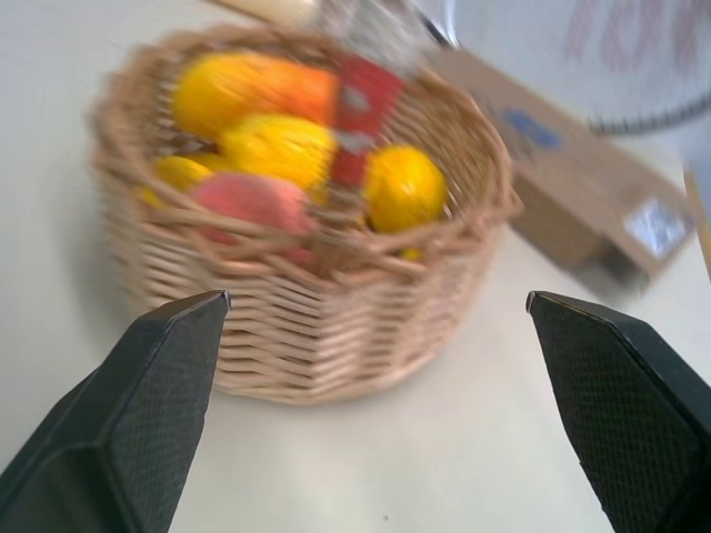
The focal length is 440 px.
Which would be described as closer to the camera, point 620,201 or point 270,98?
point 270,98

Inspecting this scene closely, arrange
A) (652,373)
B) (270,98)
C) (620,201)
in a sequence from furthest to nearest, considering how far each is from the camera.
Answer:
(620,201)
(270,98)
(652,373)

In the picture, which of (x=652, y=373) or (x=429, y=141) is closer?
(x=652, y=373)

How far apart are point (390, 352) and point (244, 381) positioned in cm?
6.3

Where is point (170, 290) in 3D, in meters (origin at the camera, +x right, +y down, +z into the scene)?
(-0.066, 0.009, 0.161)

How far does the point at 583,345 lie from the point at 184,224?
11.7cm

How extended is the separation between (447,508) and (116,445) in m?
0.170

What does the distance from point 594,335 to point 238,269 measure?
100 mm

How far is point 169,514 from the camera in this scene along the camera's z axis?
69mm

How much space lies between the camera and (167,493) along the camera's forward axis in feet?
0.222

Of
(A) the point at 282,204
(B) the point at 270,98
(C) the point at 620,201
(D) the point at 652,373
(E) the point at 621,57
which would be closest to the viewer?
(D) the point at 652,373

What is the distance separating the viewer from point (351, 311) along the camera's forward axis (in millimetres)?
156

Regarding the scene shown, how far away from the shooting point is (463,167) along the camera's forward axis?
242 millimetres

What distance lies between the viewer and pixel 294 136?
21.3 cm

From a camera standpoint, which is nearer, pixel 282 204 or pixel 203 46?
pixel 282 204

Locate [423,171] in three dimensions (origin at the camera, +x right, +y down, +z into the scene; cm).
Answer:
(4.1, -5.2, 24.3)

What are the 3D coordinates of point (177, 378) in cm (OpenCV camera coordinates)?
(-2.9, 1.9, 7.3)

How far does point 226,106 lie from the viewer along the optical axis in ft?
0.735

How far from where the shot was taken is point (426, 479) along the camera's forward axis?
19.3 centimetres

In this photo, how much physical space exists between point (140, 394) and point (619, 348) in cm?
7.3

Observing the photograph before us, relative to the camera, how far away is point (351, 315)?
6.26 inches

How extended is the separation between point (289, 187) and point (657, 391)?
0.138m

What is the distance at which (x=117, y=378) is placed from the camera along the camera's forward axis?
62 mm
